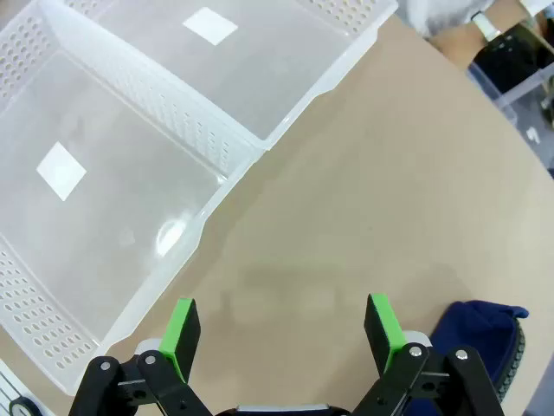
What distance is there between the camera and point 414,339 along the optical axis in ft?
0.326

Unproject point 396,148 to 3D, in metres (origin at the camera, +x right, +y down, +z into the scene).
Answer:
(0.120, -0.066, 0.297)

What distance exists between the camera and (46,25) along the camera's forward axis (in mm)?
219

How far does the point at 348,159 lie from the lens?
28.6cm

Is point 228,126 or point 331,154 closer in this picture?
point 228,126

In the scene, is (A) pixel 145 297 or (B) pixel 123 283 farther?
(B) pixel 123 283

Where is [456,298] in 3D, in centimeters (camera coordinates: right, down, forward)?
(18.7, 8.8, 28.5)

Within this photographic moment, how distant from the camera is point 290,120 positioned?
0.670 ft

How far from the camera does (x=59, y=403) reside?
21.0 cm

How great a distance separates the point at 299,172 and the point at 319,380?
0.187 m

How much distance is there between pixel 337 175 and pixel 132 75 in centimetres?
19.6

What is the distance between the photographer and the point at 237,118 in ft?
0.897

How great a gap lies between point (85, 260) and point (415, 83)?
383 mm

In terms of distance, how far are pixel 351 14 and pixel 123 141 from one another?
0.849 ft

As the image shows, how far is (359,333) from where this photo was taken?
0.868ft

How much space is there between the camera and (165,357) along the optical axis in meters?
0.099

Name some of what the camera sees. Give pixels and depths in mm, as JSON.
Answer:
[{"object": "navy pouch", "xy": [485, 333], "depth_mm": 231}]

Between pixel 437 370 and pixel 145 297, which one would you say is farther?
pixel 145 297
